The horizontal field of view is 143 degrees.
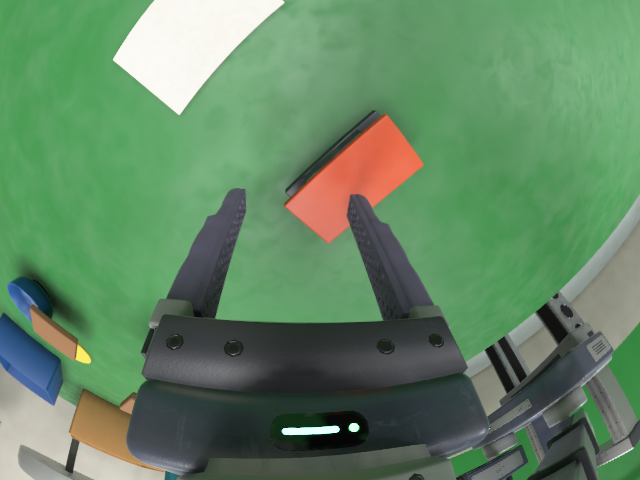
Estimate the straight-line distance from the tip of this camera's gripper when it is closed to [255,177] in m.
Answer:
0.064

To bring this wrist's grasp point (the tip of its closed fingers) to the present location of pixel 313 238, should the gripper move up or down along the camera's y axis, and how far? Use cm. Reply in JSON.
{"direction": "down", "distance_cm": 2.3}

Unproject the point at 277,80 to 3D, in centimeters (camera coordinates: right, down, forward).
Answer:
(-3.2, -11.9, 16.5)

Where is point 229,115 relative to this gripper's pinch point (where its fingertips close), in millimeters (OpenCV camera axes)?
(-56, -72, 10)

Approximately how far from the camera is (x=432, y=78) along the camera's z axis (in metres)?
0.170

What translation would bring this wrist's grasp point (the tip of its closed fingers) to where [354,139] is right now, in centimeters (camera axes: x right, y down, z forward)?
(3.9, -4.5, 0.3)

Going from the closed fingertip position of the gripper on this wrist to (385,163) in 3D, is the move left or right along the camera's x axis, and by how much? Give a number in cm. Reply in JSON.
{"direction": "right", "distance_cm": 6.2}

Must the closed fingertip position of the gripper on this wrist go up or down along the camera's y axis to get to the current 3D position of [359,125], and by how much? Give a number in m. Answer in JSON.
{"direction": "up", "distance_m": 0.064}

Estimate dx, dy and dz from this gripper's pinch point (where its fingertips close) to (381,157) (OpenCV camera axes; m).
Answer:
(0.058, -0.034, 0.008)

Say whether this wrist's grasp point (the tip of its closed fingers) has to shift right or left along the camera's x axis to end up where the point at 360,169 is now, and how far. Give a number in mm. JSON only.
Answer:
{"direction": "right", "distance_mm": 44}

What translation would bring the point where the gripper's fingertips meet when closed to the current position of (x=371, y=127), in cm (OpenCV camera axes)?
(5.0, -5.2, -0.5)

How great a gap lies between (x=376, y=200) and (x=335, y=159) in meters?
0.046

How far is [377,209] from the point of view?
0.236 metres

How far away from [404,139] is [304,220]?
0.096 meters

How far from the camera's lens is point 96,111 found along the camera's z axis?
148mm

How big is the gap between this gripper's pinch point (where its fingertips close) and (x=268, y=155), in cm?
6.1

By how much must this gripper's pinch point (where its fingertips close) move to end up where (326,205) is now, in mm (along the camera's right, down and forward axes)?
(20, -1, 25)

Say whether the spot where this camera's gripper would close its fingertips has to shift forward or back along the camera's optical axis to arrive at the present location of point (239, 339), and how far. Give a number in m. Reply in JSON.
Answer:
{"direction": "back", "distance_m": 0.109}

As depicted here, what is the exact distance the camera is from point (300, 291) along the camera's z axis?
285 millimetres

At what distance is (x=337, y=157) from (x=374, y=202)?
4.6 cm
